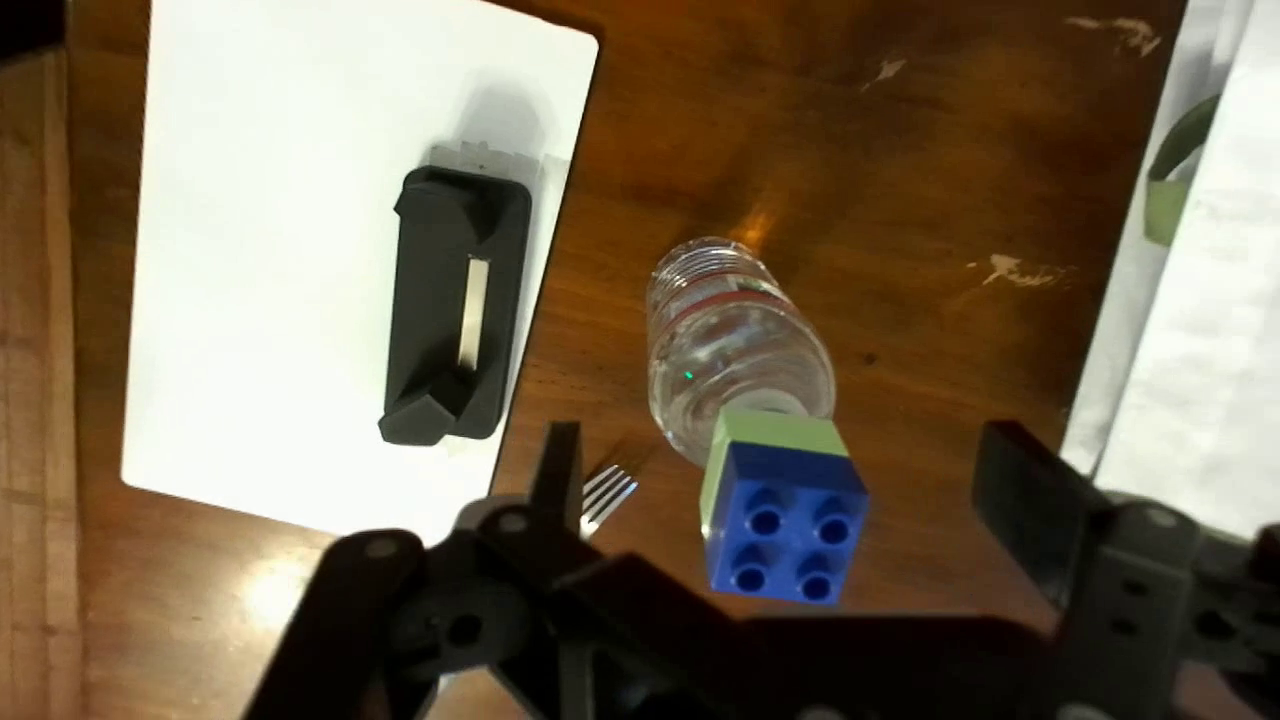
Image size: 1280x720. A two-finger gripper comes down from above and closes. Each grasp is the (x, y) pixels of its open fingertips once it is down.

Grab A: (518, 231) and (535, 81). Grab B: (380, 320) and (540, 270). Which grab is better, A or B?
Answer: B

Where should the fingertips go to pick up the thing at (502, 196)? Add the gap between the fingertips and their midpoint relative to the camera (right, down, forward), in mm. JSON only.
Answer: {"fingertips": [[379, 290], [539, 319]], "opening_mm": 84, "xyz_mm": [-97, -31, 387]}

